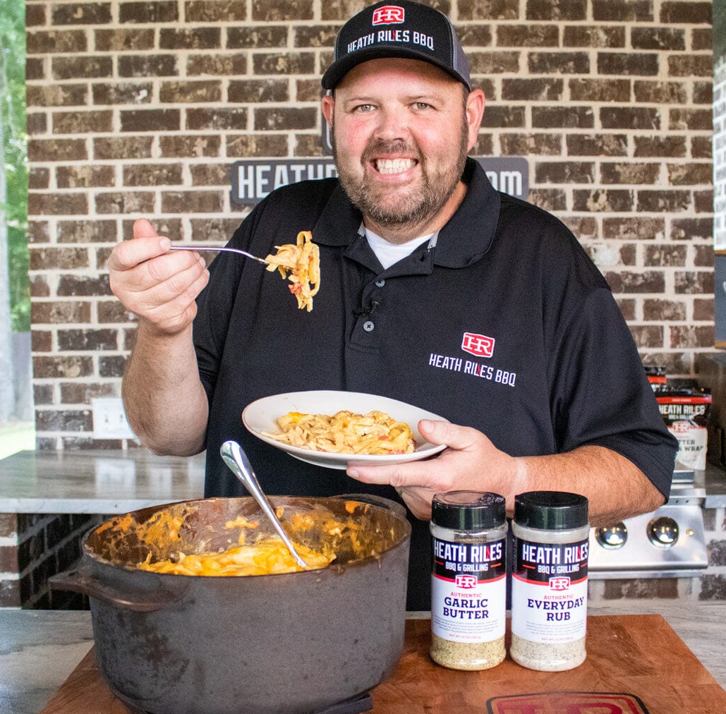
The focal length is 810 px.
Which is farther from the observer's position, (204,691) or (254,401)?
(254,401)

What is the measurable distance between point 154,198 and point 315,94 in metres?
0.68

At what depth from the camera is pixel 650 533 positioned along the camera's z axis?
2480mm

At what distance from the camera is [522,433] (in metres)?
1.62

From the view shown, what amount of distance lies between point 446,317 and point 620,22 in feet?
5.77

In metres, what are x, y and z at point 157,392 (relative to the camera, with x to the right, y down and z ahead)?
(-0.41, 0.07, 1.62)

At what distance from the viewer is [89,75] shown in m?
2.88

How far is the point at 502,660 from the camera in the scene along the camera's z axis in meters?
1.06

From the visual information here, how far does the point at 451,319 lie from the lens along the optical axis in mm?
1656

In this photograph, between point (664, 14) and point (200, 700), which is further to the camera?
point (664, 14)

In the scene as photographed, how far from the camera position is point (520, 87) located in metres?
2.84

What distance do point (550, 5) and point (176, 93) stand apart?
4.44 feet

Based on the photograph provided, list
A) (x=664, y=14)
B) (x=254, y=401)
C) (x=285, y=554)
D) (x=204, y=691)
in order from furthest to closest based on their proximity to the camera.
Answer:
(x=664, y=14) → (x=254, y=401) → (x=285, y=554) → (x=204, y=691)

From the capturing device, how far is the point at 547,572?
3.30 feet

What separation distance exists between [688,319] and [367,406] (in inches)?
71.2

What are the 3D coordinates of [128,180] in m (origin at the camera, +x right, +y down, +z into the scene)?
(-0.84, -0.63, 2.90)

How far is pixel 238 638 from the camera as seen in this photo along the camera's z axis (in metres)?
0.84

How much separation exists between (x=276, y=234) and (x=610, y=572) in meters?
1.48

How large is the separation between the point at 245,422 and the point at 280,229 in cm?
62

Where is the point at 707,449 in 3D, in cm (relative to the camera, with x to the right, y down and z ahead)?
(121, 32, 284)

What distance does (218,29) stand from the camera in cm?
285

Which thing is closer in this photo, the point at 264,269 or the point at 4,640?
the point at 4,640

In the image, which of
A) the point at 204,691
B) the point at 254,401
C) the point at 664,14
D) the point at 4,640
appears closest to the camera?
the point at 204,691
